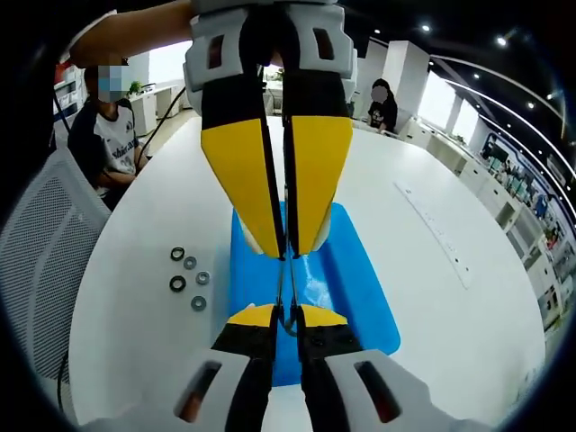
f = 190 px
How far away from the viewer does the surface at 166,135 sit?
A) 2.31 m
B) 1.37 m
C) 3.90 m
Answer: A) 2.31 m
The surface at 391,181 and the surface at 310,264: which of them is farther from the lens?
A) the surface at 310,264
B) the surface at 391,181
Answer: B) the surface at 391,181
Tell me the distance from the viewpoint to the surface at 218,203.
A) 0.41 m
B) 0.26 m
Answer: B) 0.26 m
